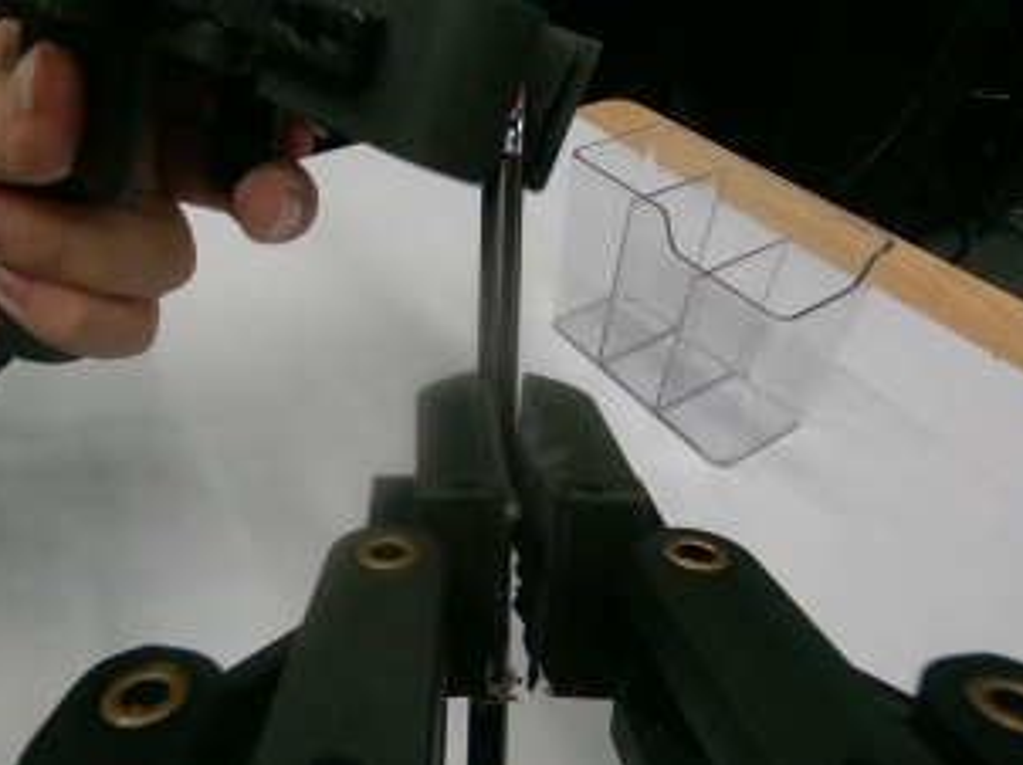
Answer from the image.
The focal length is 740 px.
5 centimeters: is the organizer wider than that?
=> Yes
